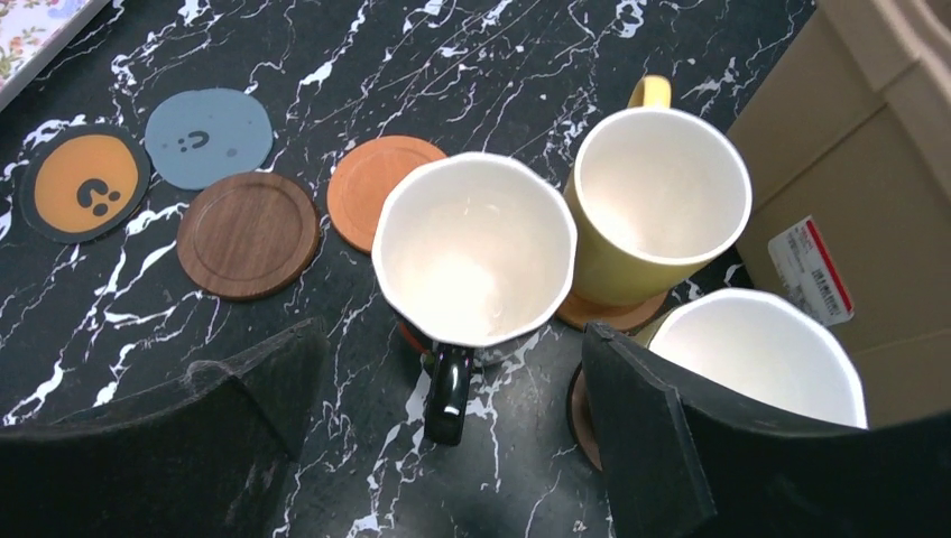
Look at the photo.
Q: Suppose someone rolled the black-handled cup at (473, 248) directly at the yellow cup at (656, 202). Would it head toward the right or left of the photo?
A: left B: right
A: B
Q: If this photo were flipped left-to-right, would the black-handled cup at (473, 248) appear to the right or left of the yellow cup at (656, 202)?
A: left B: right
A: B
